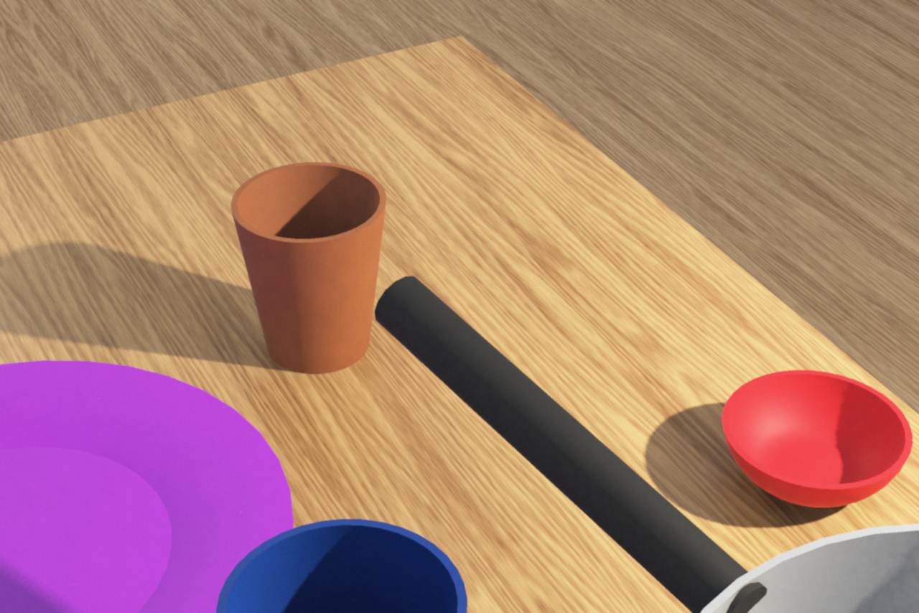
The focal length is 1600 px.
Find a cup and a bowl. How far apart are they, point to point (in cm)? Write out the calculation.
Cup: pixel (314, 274), depth ~ 73.0 cm
Bowl: pixel (815, 437), depth ~ 72.6 cm
Gap in the image plane ~ 24.0 cm
Depth gap = 73.0 - 72.6 = 0.4 cm
Distance = sqrt(gap in the image plane**2 + depth gap**2) = sqrt(24.0**2 + 0.4**2) = 24.0 cm
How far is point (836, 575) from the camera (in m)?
0.520
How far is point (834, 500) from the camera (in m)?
0.670
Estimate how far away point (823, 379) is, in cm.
72.6
